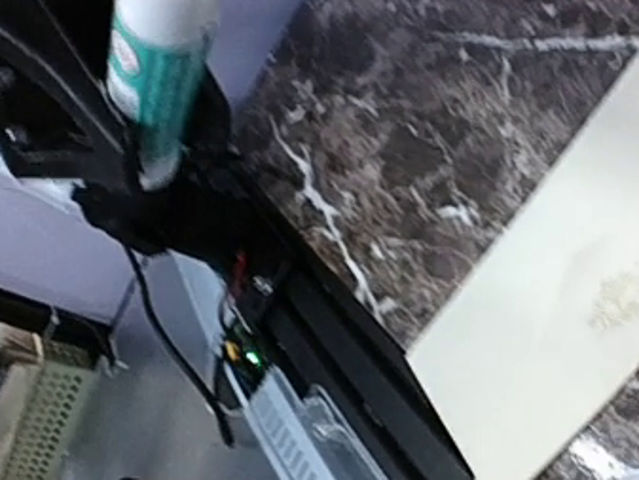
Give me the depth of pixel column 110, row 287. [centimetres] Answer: 77.0 centimetres
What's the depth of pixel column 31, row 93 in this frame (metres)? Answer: 0.184 metres
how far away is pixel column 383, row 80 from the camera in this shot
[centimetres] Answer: 48.0 centimetres
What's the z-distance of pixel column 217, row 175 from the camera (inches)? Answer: 25.7 inches
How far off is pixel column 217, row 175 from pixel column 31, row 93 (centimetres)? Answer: 46.9 centimetres
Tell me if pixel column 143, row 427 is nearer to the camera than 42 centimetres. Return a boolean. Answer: false
